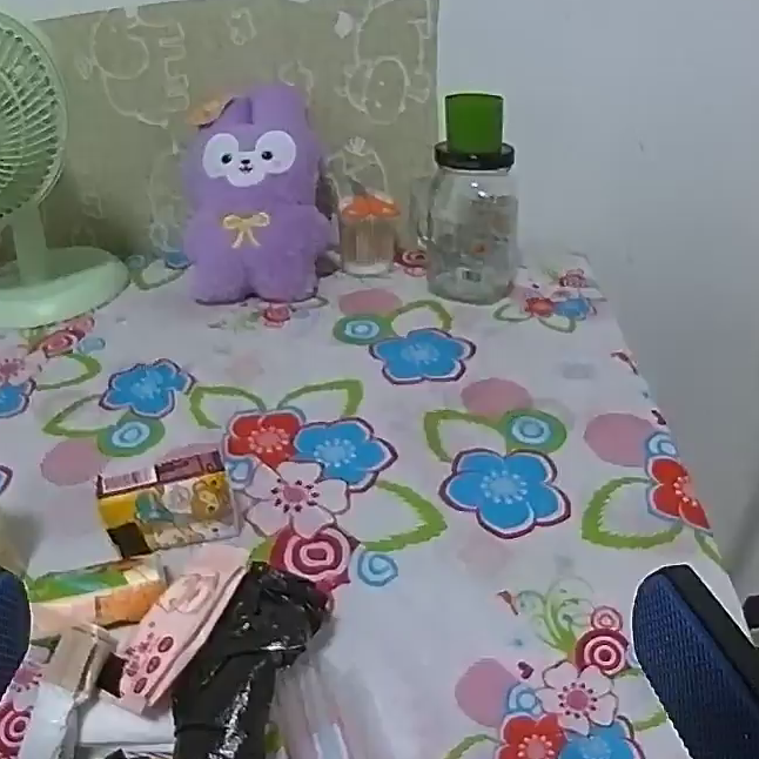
If the purple plush's image x-coordinate (increasing rightward) were mistakenly reported using the green-orange tissue pack's, would the value be too large or too small?

Too small

Measuring horizontal pixel position from the image's left edge, is the purple plush nearer to that edge than the green-orange tissue pack?

No

Which half, top or bottom, does the crumpled black bag at pixel (242,677) occupy after the frame is given a three-quarter turn clockwise?

Bottom

